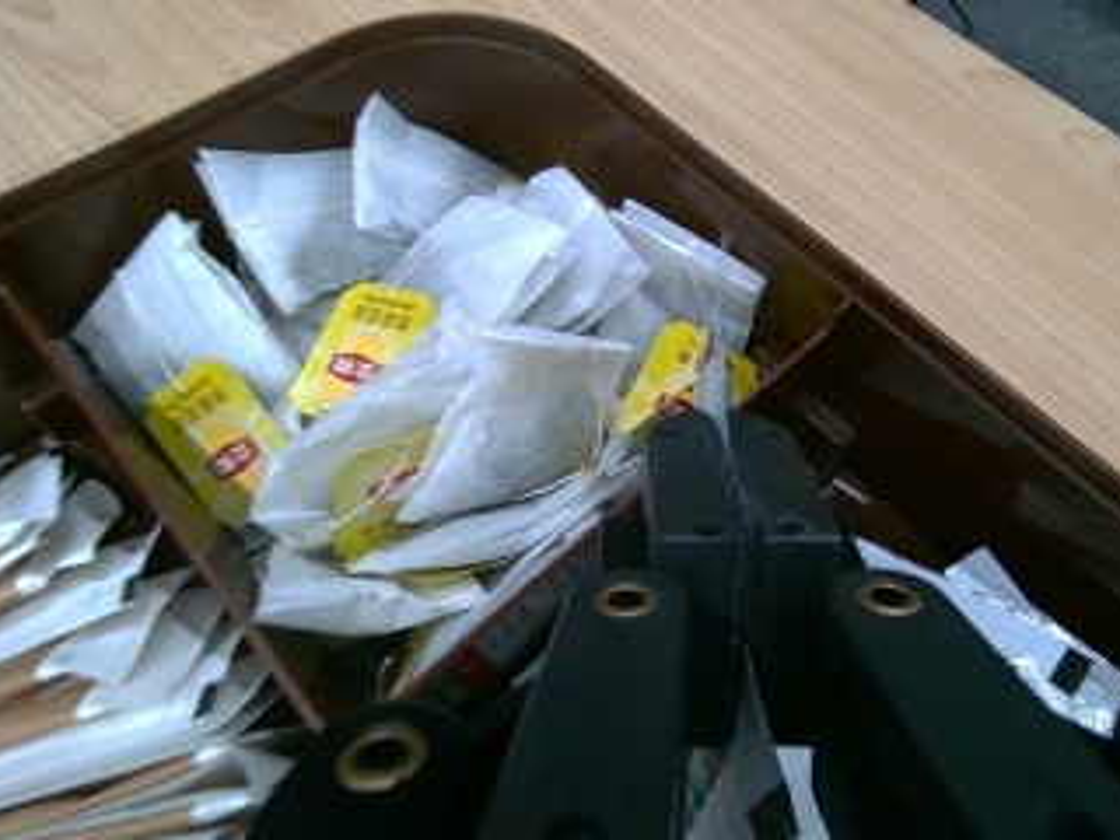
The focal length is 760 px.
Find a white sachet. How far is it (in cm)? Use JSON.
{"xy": [281, 194], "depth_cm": 17.1}
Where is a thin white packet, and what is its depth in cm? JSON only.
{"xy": [418, 169], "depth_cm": 18.7}
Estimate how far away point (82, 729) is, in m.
0.12
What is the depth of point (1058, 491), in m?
0.14
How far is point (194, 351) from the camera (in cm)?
15.9
